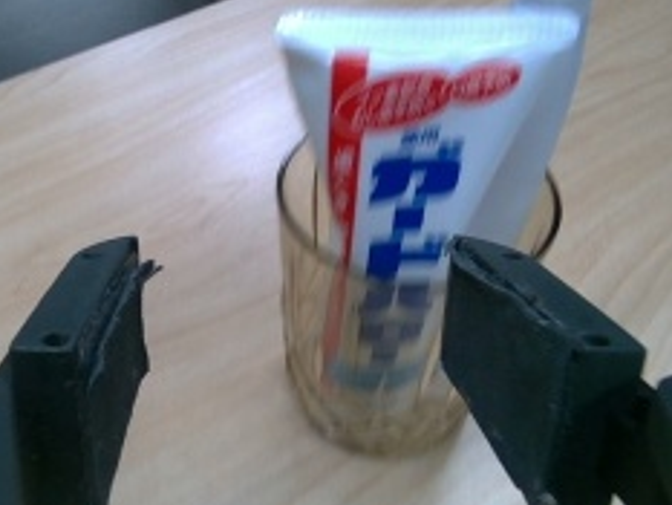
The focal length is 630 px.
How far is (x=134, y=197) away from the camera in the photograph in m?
0.317

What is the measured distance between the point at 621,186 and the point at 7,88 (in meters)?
0.368

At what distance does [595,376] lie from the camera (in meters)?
0.076

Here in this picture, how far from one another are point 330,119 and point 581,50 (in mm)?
60

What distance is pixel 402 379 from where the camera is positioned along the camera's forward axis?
7.60 inches

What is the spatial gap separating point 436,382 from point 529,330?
0.121 metres

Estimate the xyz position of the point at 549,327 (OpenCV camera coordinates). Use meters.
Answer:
(0.025, 0.009, 0.080)

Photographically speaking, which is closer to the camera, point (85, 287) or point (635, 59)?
point (85, 287)

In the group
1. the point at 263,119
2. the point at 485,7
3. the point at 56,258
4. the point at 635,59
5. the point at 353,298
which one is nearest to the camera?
the point at 353,298

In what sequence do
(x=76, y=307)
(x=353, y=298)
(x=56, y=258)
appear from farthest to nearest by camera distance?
(x=56, y=258), (x=353, y=298), (x=76, y=307)

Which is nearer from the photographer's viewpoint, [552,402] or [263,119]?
[552,402]

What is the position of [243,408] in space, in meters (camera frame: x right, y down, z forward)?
(-0.036, 0.060, 0.239)

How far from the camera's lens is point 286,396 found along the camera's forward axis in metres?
0.244

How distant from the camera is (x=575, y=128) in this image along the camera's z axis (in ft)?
1.239

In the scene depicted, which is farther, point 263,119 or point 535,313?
point 263,119

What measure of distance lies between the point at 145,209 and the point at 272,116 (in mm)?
103

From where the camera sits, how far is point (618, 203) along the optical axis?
33.4 centimetres

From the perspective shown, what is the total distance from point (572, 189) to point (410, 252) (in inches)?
8.36

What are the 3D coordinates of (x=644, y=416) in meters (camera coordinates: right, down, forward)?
(0.033, 0.018, 0.075)

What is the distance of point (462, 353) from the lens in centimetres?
10.2

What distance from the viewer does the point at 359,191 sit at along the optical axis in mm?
147

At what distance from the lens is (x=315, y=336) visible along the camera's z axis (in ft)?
0.627

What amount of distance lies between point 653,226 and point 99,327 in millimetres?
306
